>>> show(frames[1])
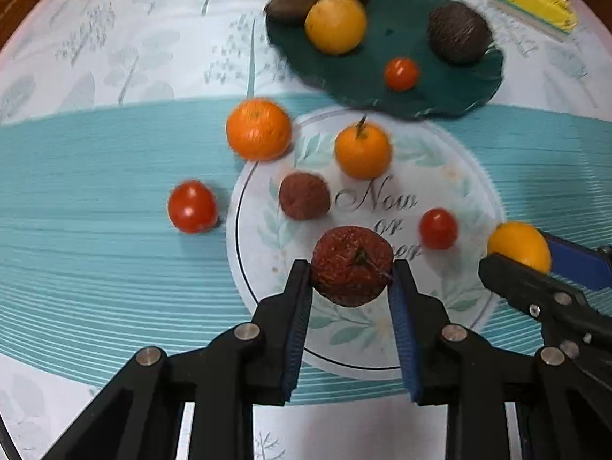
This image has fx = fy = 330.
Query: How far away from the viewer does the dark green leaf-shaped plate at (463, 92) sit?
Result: 27.6 cm
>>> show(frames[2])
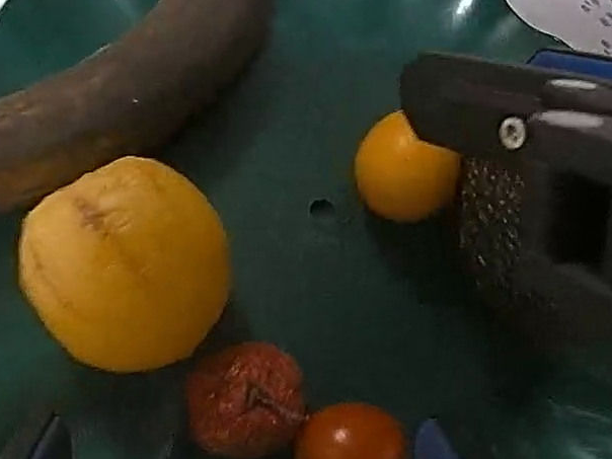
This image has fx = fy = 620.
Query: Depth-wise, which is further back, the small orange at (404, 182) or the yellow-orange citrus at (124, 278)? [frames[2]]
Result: the small orange
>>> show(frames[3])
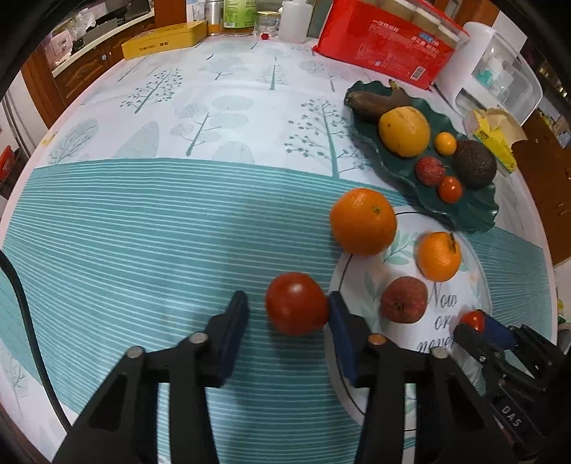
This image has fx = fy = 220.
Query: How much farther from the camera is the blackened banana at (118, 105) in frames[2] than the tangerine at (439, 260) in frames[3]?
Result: 3.3 cm
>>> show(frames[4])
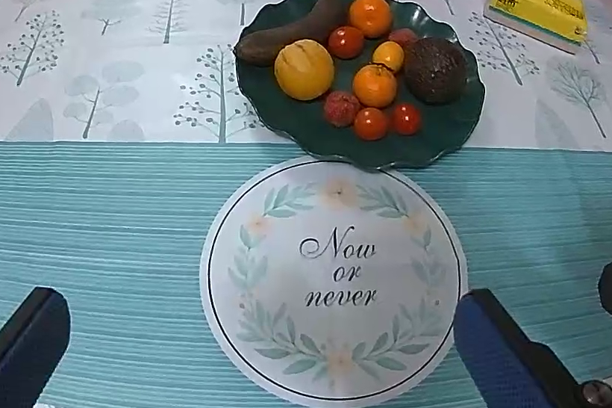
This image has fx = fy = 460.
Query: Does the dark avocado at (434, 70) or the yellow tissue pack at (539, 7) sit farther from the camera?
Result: the yellow tissue pack
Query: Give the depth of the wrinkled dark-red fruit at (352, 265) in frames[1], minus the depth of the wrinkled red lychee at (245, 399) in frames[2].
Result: -3.5 cm
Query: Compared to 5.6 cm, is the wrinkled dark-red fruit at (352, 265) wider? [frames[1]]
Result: nope
